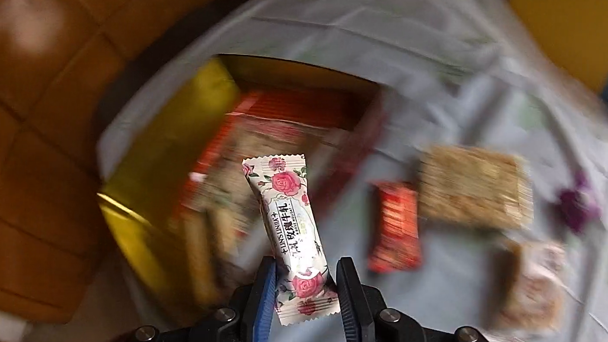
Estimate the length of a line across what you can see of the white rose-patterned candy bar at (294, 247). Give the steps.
Real span ≈ 8.1 cm
Endpoints: (272, 154), (311, 319)
Span in pixels = sqrt((311 - 272)^2 + (319 - 154)^2) = 170 px
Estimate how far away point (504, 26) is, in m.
0.381
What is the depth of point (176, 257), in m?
0.248
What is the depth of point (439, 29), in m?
0.309
